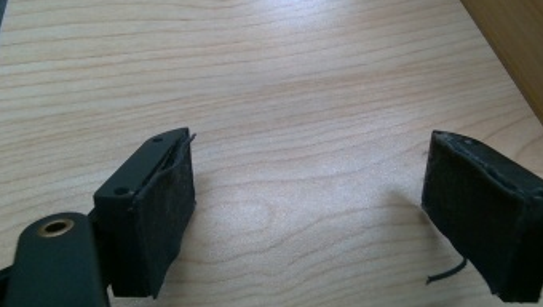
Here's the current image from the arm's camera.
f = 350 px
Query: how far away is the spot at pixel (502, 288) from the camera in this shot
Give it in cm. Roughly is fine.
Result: 7
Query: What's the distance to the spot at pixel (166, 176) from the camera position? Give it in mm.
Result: 73
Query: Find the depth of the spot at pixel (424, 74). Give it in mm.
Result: 130
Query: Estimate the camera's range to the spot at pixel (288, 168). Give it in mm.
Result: 111
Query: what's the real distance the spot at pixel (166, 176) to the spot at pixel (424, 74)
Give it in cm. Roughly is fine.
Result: 10
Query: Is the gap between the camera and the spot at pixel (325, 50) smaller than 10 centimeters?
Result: No.
